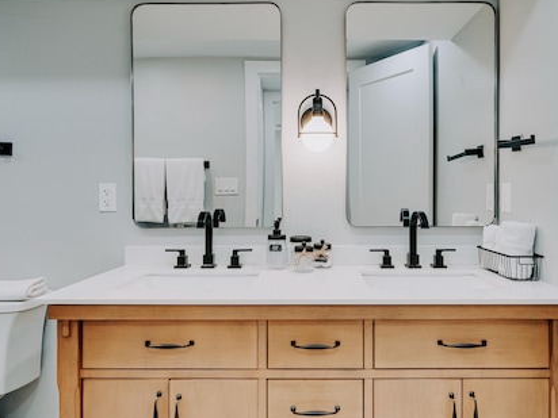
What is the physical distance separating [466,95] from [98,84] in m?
1.70

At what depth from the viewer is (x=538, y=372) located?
1328mm

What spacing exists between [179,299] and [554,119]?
1.40 meters

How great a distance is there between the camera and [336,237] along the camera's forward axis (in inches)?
77.1

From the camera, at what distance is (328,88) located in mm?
1924

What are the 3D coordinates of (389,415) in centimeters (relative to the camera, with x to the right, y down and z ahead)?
(36, 66, 136)

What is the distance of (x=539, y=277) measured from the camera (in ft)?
4.99

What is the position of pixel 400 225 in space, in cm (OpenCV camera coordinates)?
(56, 7, 191)

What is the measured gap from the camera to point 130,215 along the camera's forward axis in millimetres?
2036

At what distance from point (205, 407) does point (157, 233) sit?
872 mm

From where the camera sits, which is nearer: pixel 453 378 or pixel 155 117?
pixel 453 378

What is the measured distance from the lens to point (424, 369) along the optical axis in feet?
4.47

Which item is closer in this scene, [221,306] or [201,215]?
[221,306]

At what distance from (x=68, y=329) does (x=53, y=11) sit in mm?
1463

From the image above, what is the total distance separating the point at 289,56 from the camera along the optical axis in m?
1.93

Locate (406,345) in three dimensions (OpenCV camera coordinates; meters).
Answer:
(0.42, 0.45, 1.37)

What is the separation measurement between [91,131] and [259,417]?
146 centimetres

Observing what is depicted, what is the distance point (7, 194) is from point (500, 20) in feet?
7.84

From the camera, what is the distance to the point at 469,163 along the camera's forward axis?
1841mm

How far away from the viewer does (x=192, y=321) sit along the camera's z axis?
56.1 inches
